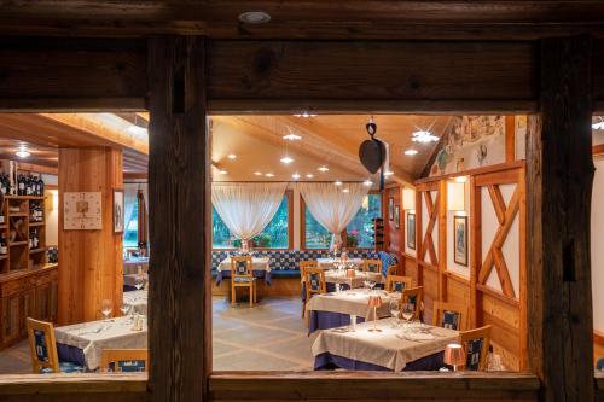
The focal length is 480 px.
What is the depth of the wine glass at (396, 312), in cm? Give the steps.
Edge pixels: (394, 301), (399, 326)
Physical span ≈ 24.1 cm
Apparent span = √((399 - 394)² + (326 - 301)²) = 25 px
Depth = focal length · physical span / apparent span = 480 · 24.1 / 25 = 462.7 cm
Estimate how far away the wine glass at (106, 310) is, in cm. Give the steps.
Edge pixels: (106, 299), (106, 319)
Physical span ≈ 18.6 cm
Apparent span = 319 - 299 = 20 px
Depth = focal length · physical span / apparent span = 480 · 18.6 / 20 = 446.4 cm
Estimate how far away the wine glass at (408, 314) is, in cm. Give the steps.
Edge pixels: (407, 303), (407, 322)
Physical span ≈ 18.1 cm
Apparent span = 322 - 303 = 19 px
Depth = focal length · physical span / apparent span = 480 · 18.1 / 19 = 457.3 cm
